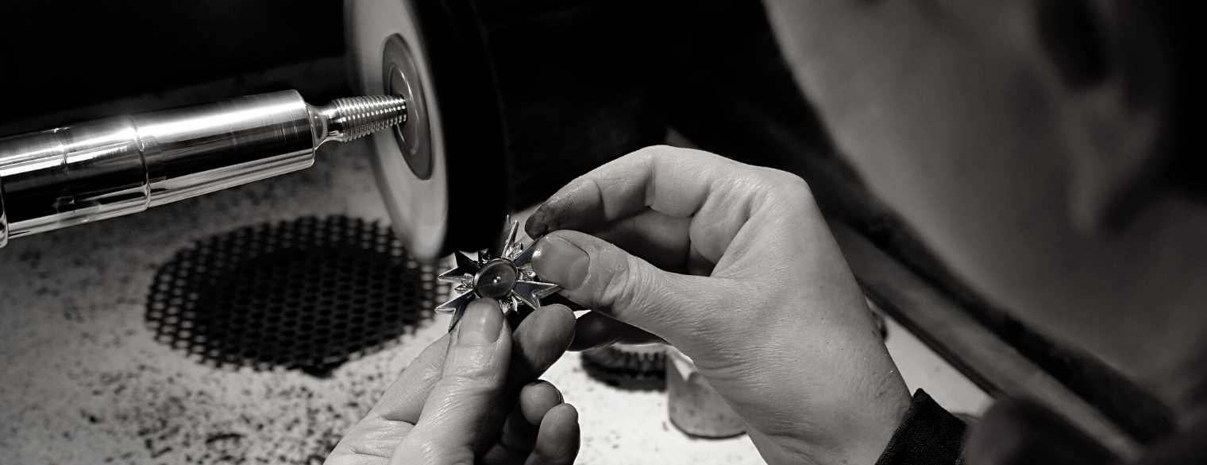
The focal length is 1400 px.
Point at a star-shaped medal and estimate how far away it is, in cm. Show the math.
Position in the image: (496, 278)
Opposite edges: (436, 307), (531, 269)
Apparent span = √((531 − 436)² + (307 − 269)²) = 102 px
Real span ≈ 3.8 cm
Depth = focal length × real span / apparent span = 1400 × 3.8 / 102 = 52.2 cm
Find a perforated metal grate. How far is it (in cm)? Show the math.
Position in the image: (291, 296)
Opposite edges: (146, 311), (445, 284)
Apparent span = √((445 − 146)² + (311 − 284)²) = 300 px
Real span ≈ 14.8 cm
Depth = focal length × real span / apparent span = 1400 × 14.8 / 300 = 69.1 cm
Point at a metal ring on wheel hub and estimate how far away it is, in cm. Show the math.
Position in the image: (415, 105)
Opposite edges: (392, 35), (424, 178)
Apparent span = √((424 − 392)² + (178 − 35)²) = 147 px
Real span ≈ 5.4 cm
Depth = focal length × real span / apparent span = 1400 × 5.4 / 147 = 51.4 cm
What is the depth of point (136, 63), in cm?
69.2
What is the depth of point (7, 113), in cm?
66.8
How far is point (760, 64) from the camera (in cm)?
72.2
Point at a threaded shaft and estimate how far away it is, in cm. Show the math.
Position in the image: (364, 115)
Opposite edges: (329, 122), (406, 107)
Apparent span = √((406 − 329)² + (122 − 107)²) = 78 px
Real span ≈ 2.9 cm
Depth = focal length × real span / apparent span = 1400 × 2.9 / 78 = 52.1 cm
